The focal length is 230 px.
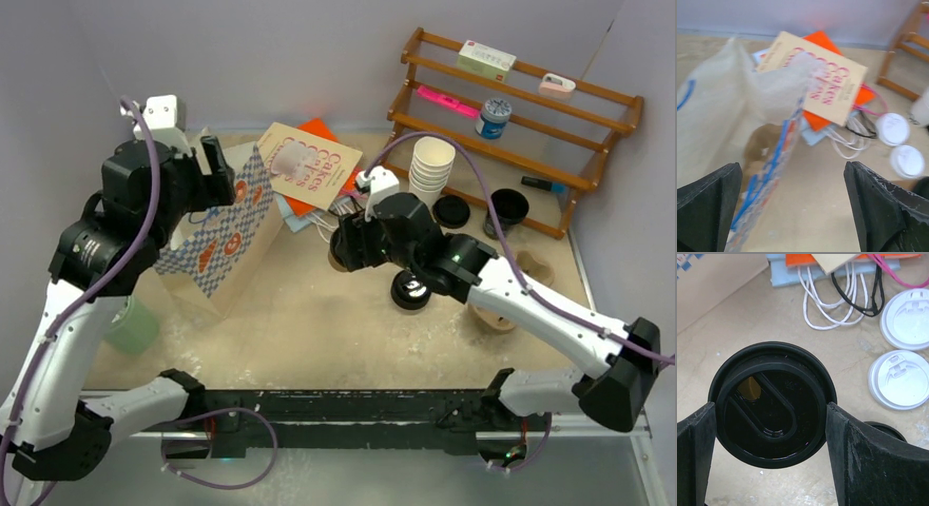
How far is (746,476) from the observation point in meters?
0.36

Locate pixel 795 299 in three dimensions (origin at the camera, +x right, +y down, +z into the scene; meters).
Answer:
(-0.013, -0.136, 0.390)

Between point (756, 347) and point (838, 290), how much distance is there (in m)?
0.26

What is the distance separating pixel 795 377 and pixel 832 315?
26.3 cm

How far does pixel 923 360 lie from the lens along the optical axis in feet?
1.15

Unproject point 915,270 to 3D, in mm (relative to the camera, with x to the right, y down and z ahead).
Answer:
(175, -172, 386)

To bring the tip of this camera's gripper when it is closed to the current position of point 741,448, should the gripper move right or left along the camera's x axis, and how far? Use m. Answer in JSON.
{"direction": "left", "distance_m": 0.021}

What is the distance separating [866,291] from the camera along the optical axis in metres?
0.38

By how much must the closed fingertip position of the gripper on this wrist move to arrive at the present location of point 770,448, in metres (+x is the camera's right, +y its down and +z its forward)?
(-0.002, 0.031, 0.010)

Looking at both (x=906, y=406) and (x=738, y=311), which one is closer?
(x=906, y=406)

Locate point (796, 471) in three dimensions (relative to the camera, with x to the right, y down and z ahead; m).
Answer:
(-0.011, 0.145, 0.359)

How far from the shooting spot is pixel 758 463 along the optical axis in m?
0.15

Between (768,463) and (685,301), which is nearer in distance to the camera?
(768,463)

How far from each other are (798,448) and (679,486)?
0.295 feet

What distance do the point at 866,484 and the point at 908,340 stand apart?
311 millimetres

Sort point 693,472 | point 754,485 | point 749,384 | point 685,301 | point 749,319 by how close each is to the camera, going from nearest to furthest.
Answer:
point 693,472, point 749,384, point 685,301, point 754,485, point 749,319

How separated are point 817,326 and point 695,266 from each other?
200mm

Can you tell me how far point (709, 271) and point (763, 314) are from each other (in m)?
0.11

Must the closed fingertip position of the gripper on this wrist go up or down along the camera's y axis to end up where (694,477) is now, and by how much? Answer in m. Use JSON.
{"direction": "down", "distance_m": 0.026}

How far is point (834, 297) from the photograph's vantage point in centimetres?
38.7

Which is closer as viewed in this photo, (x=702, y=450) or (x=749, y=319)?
(x=702, y=450)

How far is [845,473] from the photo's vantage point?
4.30 inches

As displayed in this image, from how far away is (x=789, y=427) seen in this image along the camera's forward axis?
159mm

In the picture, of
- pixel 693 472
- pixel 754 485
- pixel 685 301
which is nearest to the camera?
pixel 693 472

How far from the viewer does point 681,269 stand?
28.4 centimetres

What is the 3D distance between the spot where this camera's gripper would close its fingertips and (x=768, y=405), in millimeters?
10

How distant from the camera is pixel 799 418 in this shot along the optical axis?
0.16 m
